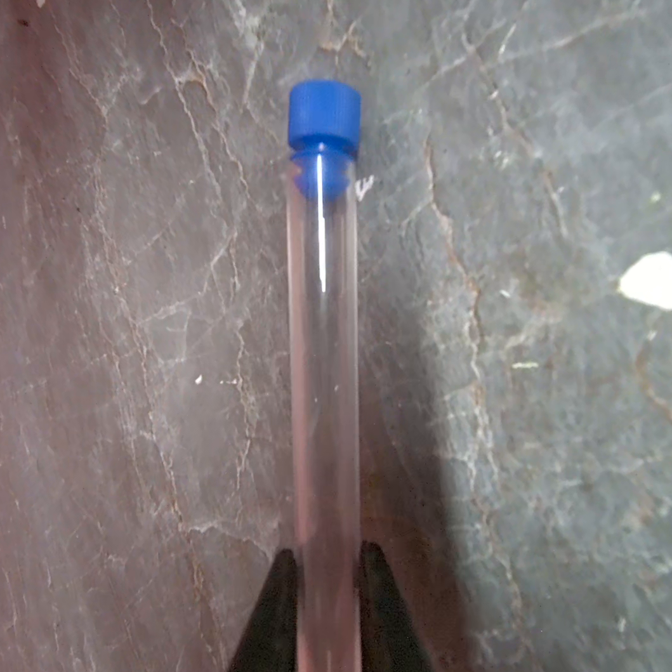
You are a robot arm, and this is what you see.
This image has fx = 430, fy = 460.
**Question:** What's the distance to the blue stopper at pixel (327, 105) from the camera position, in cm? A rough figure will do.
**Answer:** ~9 cm

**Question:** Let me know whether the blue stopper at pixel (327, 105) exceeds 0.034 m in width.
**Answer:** No

